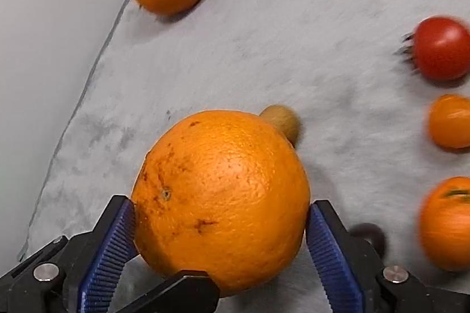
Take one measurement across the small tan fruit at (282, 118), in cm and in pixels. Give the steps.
Physical span ≈ 2.2 cm
Opposite edges: (268, 106), (299, 133)
Apparent span = √((299 - 268)² + (133 - 106)²) = 41 px
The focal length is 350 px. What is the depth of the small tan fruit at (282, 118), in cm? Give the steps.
Depth = focal length · physical span / apparent span = 350 · 2.2 / 41 = 18.8 cm
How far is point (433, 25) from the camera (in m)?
0.134
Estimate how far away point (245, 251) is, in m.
0.102
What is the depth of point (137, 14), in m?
0.348
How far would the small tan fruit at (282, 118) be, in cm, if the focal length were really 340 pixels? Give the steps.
Depth = focal length · physical span / apparent span = 340 · 2.2 / 41 = 18.2 cm
